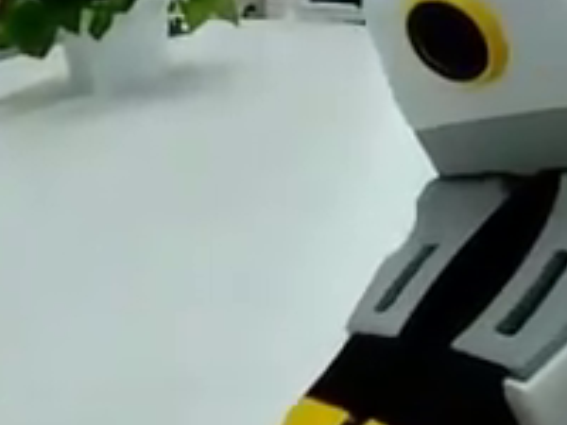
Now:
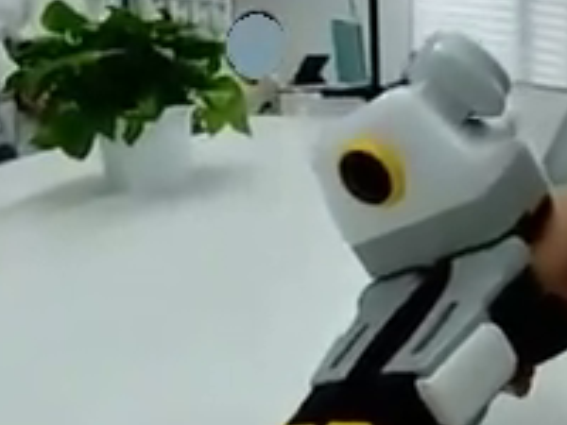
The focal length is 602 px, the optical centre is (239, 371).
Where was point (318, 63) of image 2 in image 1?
out of view
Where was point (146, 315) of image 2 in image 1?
[107, 238]
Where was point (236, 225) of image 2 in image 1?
[222, 125]
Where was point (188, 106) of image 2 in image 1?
out of view
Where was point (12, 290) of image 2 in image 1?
out of view
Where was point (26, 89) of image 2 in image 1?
out of view
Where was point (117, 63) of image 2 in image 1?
out of view
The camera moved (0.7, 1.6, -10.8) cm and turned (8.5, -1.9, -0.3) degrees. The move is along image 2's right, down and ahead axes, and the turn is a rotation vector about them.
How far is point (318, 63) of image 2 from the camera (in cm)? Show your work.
Same point in image 1: out of view, so can't triangulate
Estimated depth ≈ 203.1 cm
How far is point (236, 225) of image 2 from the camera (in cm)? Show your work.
Same point in image 1: (222, 125)
Lens distortion: too large to triangulate
Estimated depth ≈ 68.1 cm
